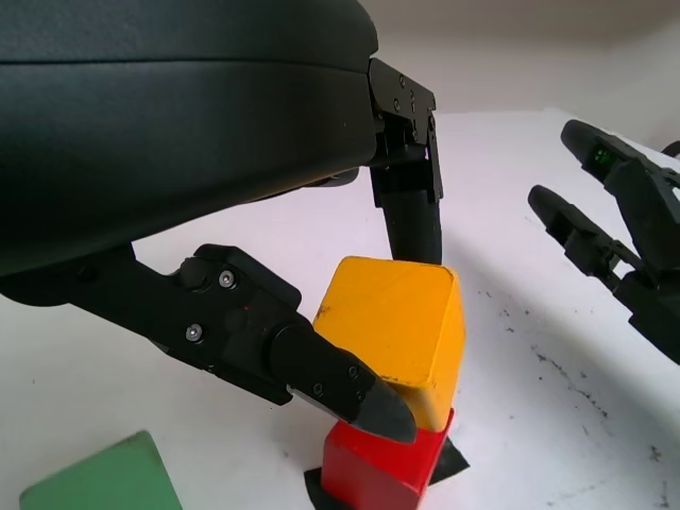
Question: farther from camera: the point at <300, 418> or the point at <151, 457>?
Answer: point at <300, 418>

Question: farther from camera: the point at <575, 296> or the point at <308, 417>?
Answer: point at <575, 296>

Question: farther from camera: the point at <100, 358> or the point at <499, 470>?
Answer: point at <100, 358>

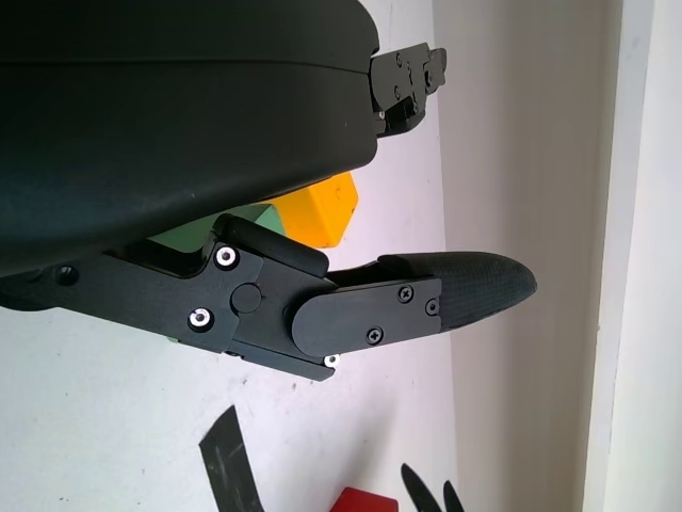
Question: farther from camera: the point at <146, 488> or the point at <639, 225>?
Answer: point at <639, 225>

Question: farther from camera: the point at <539, 50> or the point at <541, 460>?
Answer: point at <541, 460>

Question: farther from camera: the point at <152, 411> or the point at <668, 324>?
Answer: point at <668, 324>

